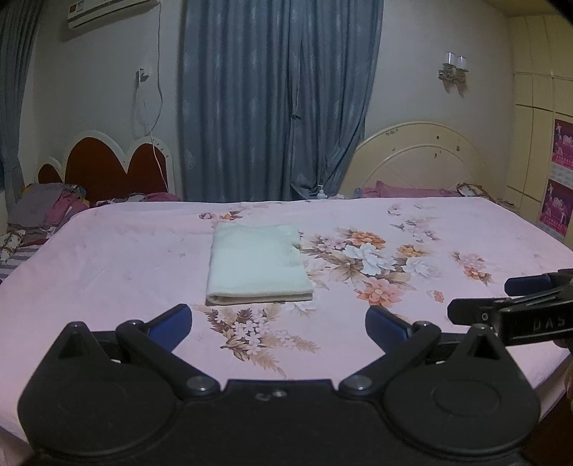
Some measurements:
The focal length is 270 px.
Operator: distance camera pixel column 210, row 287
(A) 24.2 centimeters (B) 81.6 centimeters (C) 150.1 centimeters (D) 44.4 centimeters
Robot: (D) 44.4 centimeters
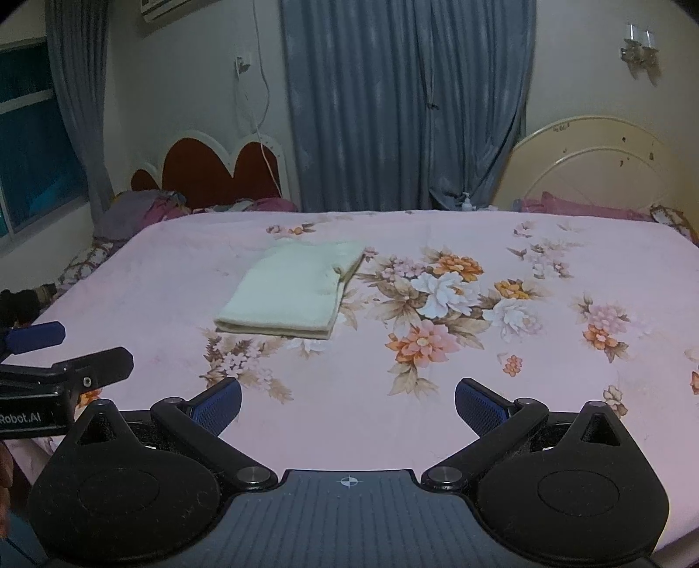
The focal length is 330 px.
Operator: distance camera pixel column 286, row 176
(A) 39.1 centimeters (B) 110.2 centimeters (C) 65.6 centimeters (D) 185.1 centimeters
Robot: (D) 185.1 centimeters
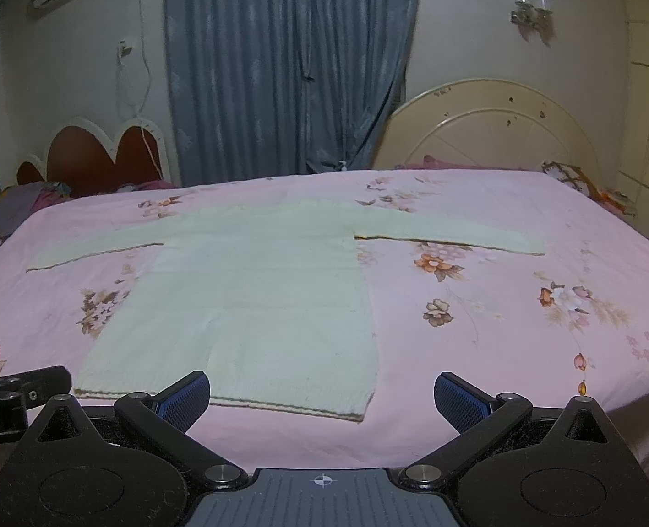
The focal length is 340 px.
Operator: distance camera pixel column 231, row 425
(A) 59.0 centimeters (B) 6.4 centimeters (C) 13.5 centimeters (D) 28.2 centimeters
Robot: (D) 28.2 centimeters
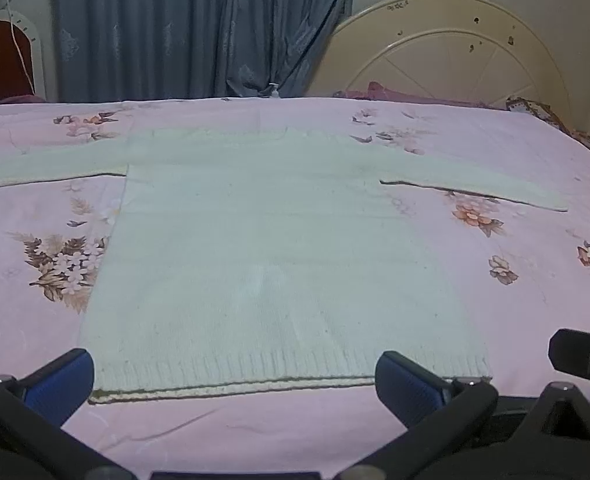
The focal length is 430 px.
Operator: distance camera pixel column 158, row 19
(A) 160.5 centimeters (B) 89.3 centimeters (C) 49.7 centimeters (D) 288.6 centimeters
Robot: (A) 160.5 centimeters
